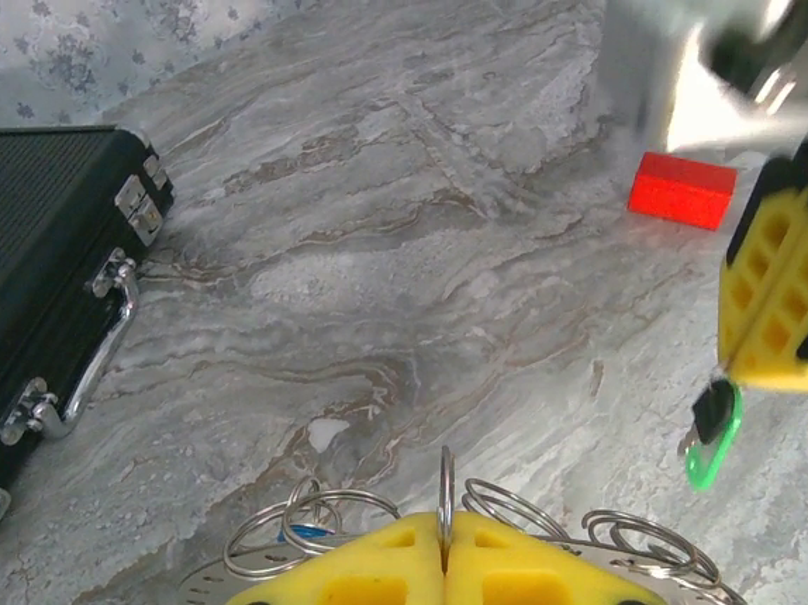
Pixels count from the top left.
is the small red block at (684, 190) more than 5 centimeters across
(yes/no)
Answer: No
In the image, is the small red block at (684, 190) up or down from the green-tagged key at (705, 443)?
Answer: Up
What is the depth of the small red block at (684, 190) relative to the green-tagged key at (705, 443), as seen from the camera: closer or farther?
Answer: Farther
